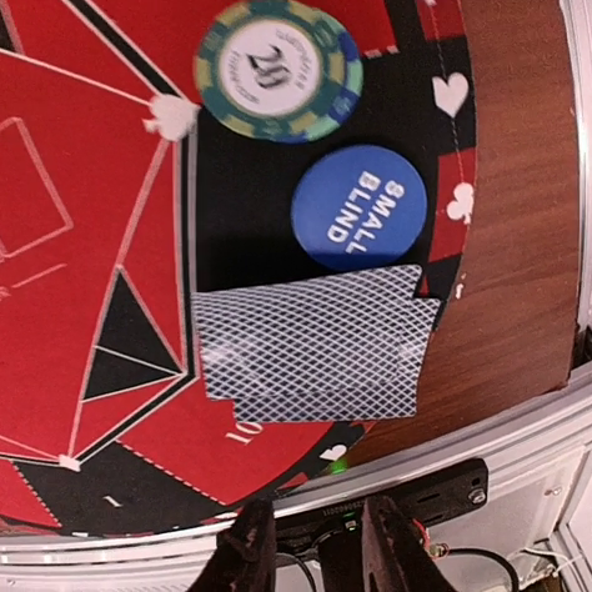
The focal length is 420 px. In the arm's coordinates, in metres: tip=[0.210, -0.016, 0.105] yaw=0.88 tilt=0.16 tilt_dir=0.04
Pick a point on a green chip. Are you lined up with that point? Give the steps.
Green chip: pixel (270, 68)
Spot straight below the gripper: (293, 323)
Gap right in the picture ≈ -0.003 m
Gap up in the picture ≈ 0.093 m
Picture right, in the arm's axes = (cos(yaw), sin(yaw)) = (cos(0.88), sin(0.88)) = (0.637, 0.771)
Picture up, in the arm's axes = (-sin(yaw), cos(yaw)) = (-0.771, 0.637)
Move = gap right × picture right + gap up × picture up = -0.003 × (0.637, 0.771) + 0.093 × (-0.771, 0.637) = (-0.074, 0.057) m
Goal = tip + move = (0.210, -0.016) + (-0.074, 0.057) = (0.136, 0.041) m
Distance to move = √((-0.074)² + 0.057²) = 0.093 m
Lined up (within 0.02 m)? 0.093 ≥ 0.02, so no
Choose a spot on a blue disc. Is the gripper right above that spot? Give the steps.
Blue disc: pixel (359, 211)
Spot straight below the gripper: (293, 323)
Gap right in the picture ≈ 0.025 m
Gap up in the picture ≈ 0.044 m
Picture right, in the arm's axes = (cos(yaw), sin(yaw)) = (cos(0.88), sin(0.88)) = (0.637, 0.771)
Picture up, in the arm's axes = (-sin(yaw), cos(yaw)) = (-0.771, 0.637)
Move = gap right × picture right + gap up × picture up = 0.025 × (0.637, 0.771) + 0.044 × (-0.771, 0.637) = (-0.018, 0.047) m
Goal = tip + move = (0.210, -0.016) + (-0.018, 0.047) = (0.192, 0.031) m
Distance to move = √((-0.018)² + 0.047²) = 0.050 m
Lined up (within 0.02 m)? 0.050 ≥ 0.02, so no
